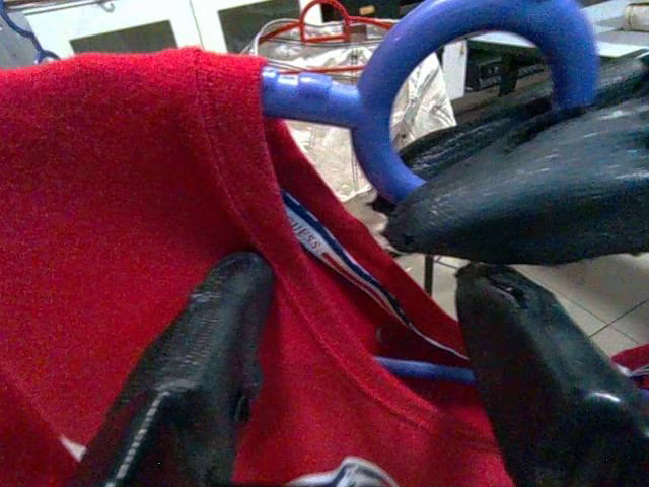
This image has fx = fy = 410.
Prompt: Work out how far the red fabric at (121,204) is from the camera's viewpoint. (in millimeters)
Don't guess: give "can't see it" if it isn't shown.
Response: Around 91 mm.

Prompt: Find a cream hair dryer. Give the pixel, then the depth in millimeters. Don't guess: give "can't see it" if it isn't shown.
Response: can't see it

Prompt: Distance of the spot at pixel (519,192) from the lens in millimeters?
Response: Around 81 mm.

